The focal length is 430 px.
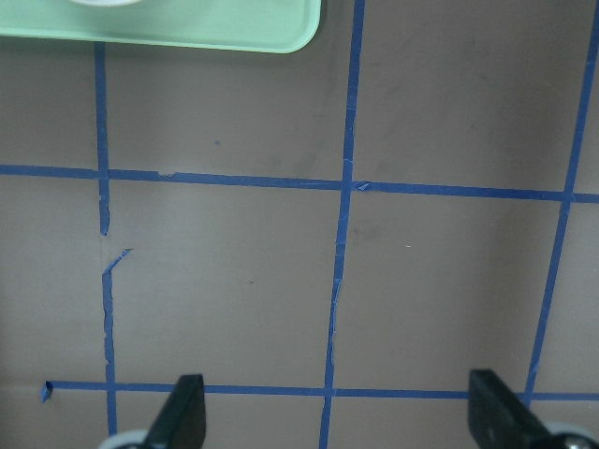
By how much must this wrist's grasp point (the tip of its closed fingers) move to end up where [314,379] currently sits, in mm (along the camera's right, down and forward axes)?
(3, 116, 331)

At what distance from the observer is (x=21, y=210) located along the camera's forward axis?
43.4cm

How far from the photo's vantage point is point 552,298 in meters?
0.483

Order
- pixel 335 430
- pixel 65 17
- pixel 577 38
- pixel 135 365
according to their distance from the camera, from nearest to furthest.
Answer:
1. pixel 65 17
2. pixel 577 38
3. pixel 135 365
4. pixel 335 430

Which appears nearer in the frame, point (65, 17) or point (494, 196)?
point (65, 17)

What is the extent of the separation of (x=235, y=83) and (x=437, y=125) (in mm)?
203

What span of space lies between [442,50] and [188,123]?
0.254 meters

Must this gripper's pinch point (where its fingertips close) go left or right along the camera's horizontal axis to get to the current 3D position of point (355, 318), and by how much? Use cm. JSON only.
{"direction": "right", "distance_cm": 4.7}

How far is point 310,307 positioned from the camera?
18.57 inches

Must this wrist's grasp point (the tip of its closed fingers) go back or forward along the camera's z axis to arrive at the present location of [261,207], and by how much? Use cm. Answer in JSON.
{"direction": "forward", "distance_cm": 28.4}

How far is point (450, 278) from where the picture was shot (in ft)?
1.548

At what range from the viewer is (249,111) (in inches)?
16.62

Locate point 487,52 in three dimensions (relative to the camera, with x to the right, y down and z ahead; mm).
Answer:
(180, -168, 420)

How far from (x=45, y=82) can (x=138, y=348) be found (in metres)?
0.284

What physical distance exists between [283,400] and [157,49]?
393mm

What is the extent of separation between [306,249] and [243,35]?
0.217 meters

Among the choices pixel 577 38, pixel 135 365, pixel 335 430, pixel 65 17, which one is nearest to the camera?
pixel 65 17

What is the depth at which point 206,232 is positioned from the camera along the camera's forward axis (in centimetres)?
44.7

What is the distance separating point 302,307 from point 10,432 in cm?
36.4

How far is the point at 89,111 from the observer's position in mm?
416

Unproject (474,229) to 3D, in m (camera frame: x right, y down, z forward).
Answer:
(0.184, 0.004, 0.460)

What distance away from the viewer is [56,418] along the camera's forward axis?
1.602ft

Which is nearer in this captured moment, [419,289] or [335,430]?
[419,289]

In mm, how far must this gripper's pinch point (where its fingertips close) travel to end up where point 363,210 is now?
304

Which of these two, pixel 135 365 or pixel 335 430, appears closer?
pixel 135 365

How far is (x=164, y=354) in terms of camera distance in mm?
477

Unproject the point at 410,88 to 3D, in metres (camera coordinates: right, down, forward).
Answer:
(0.107, -0.135, 0.424)
